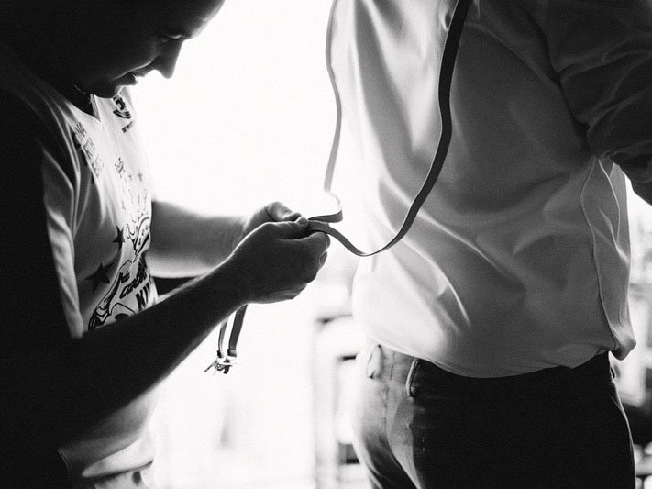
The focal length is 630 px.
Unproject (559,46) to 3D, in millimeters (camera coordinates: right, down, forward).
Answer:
(235, -199, 628)

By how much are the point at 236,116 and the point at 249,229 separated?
109 centimetres

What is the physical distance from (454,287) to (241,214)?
1.25 feet

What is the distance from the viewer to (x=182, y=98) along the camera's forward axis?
6.15ft

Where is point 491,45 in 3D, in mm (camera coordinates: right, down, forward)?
(178, -214, 672)

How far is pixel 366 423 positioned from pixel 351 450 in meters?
1.22

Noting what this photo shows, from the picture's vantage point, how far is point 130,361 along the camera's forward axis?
23.2 inches

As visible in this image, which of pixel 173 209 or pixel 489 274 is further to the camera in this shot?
pixel 173 209

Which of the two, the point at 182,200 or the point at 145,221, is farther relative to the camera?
the point at 182,200

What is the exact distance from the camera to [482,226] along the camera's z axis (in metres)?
0.71

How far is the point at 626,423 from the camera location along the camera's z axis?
2.40ft

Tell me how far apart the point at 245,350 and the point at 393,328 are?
1397 millimetres

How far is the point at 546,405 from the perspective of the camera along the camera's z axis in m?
0.71

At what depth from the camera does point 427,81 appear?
75cm

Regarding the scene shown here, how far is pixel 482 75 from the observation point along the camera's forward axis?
68cm

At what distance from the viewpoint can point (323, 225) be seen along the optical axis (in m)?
0.78

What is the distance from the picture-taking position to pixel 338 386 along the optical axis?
196cm

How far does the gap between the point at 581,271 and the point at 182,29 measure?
517 millimetres

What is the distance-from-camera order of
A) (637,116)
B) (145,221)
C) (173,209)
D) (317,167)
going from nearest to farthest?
(637,116) < (145,221) < (173,209) < (317,167)

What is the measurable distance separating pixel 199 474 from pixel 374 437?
1.51 meters

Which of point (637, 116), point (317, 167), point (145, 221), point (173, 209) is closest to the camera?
point (637, 116)

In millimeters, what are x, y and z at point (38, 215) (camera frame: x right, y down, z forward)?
(-250, -26, 546)

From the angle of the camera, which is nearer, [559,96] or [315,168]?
[559,96]
